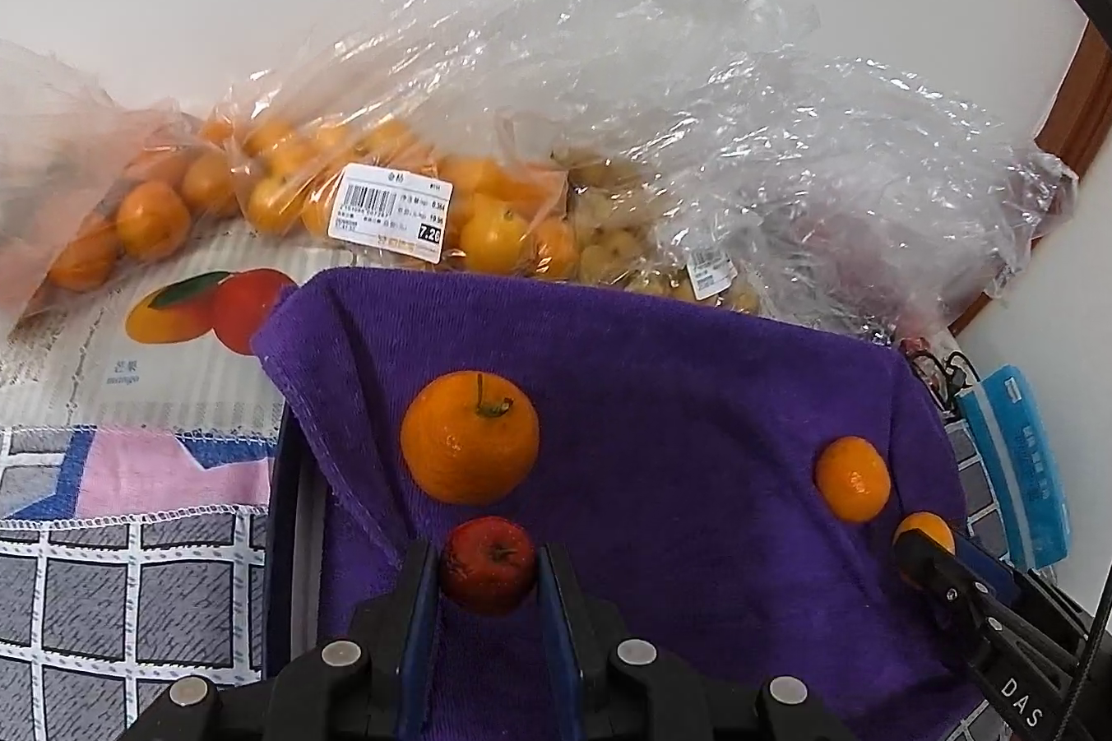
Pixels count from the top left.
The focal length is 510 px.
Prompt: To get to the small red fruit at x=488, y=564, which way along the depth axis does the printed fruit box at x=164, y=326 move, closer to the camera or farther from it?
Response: closer

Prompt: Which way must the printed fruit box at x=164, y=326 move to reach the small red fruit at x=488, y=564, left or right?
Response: right

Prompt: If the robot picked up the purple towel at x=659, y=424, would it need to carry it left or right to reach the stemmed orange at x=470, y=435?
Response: left

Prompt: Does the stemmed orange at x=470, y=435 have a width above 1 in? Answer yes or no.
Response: yes

